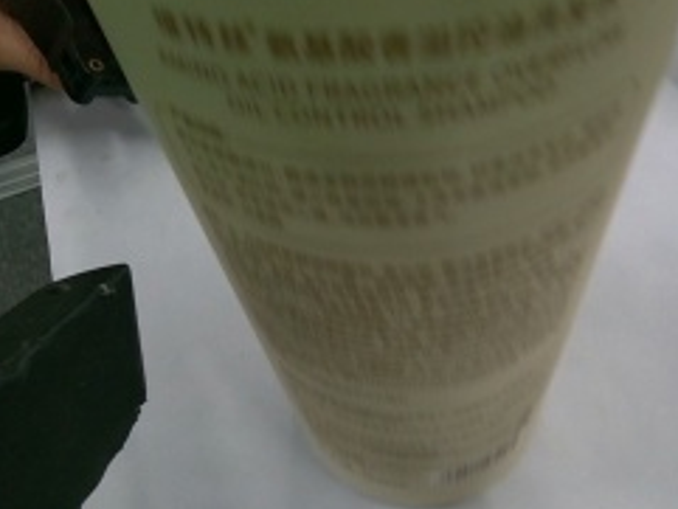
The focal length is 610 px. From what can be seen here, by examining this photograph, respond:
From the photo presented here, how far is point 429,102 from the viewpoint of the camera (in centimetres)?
6.1

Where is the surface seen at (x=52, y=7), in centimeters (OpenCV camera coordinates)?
(-10.9, -9.5, 23.9)

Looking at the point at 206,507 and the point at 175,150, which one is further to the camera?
the point at 206,507

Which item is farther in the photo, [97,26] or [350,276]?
[97,26]

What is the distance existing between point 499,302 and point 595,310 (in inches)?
5.33

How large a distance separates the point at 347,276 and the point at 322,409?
59mm

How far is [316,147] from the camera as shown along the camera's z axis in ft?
0.217

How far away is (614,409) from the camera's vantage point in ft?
0.621

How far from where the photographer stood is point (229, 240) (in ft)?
0.302

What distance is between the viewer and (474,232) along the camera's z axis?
7.7 cm

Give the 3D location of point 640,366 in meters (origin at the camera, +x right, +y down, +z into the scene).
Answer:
(0.100, 0.037, 0.196)

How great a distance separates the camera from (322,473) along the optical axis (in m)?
0.192

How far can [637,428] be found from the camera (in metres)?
0.185

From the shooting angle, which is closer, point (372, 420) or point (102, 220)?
point (372, 420)

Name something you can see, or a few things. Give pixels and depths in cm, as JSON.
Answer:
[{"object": "green bottle", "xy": [395, 192], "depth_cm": 7.0}]

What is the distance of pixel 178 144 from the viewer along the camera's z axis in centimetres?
8.0

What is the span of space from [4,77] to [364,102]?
34.6 centimetres
